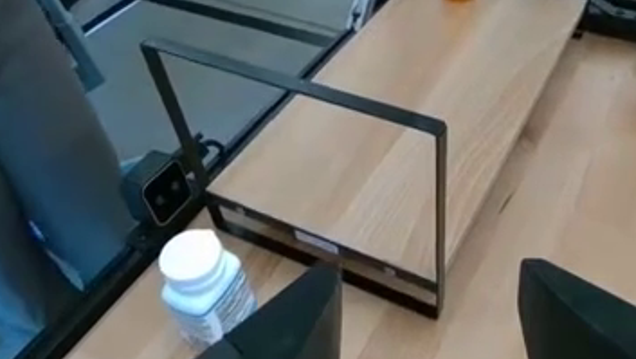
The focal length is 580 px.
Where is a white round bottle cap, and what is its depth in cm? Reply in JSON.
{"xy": [193, 251], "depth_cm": 36.7}
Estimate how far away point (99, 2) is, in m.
2.555
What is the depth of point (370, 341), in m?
0.412
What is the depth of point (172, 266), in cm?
36.0
